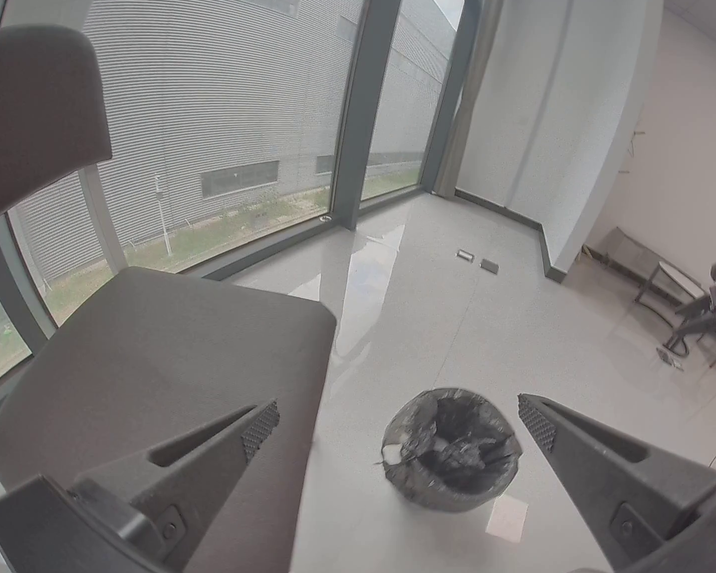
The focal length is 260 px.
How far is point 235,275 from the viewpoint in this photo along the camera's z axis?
1.064 meters

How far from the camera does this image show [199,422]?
21.0 centimetres

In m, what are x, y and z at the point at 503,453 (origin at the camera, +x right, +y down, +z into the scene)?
(0.269, 0.326, 0.399)

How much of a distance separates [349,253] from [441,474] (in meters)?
1.111

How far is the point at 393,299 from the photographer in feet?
3.634

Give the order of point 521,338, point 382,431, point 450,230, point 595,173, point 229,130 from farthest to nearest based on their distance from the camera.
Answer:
1. point 450,230
2. point 595,173
3. point 521,338
4. point 229,130
5. point 382,431

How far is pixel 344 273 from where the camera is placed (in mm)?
1206

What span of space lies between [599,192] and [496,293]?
96.6 centimetres

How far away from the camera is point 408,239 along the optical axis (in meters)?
1.598

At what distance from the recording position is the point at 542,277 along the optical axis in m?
1.526

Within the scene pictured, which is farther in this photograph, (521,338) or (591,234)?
(591,234)

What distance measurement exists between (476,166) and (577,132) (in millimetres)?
1129

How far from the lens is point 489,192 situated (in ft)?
8.338

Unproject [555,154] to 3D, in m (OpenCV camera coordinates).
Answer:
(1.952, -1.321, 1.961)

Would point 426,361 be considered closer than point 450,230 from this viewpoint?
Yes

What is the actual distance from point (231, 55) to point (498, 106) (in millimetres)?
2554

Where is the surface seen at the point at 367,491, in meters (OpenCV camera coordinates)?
(0.012, 0.484, 0.522)

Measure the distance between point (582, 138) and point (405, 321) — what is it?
242.9 cm

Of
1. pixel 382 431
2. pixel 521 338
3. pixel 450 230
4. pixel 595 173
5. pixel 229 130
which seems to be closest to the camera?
pixel 382 431

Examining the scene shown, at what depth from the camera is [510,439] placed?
409mm

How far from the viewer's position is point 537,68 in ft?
5.399

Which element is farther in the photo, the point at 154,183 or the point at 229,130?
the point at 229,130

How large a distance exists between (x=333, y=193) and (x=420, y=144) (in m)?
1.299
